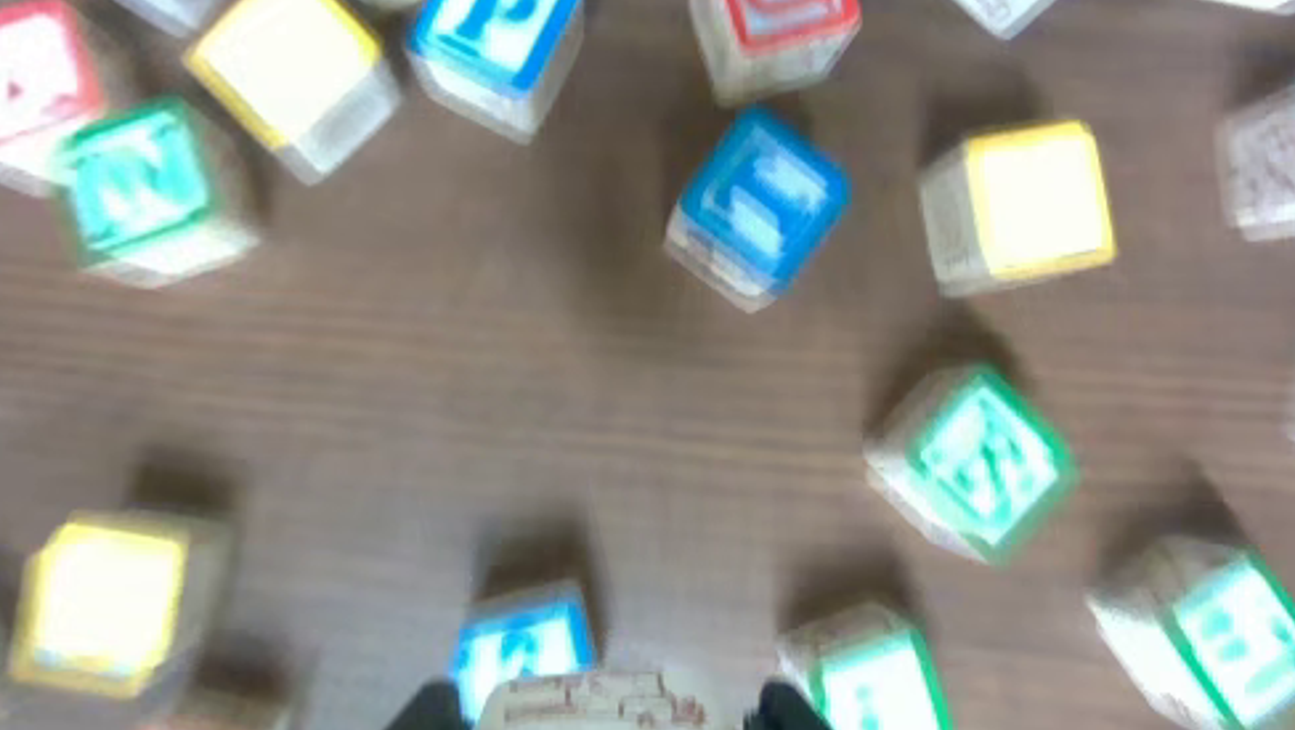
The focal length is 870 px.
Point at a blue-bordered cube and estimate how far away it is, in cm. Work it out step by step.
Position in the image: (765, 197)
Endpoints: (702, 172), (813, 253)
Apparent size = sqrt((813 - 702)^2 + (253 - 172)^2) = 137 px
Actual size: about 3.2 cm
Depth = focal length * actual size / apparent size = 870 * 3.2 / 137 = 20.3 cm
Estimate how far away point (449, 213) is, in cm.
22.8
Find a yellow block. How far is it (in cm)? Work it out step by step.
Position in the image: (287, 51)
Endpoints: (229, 110), (336, 3)
Apparent size = sqrt((336 - 229)^2 + (110 - 3)^2) = 151 px
Actual size: about 3.5 cm
Depth = focal length * actual size / apparent size = 870 * 3.5 / 151 = 20.2 cm
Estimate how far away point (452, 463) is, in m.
0.229
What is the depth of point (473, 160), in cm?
22.7
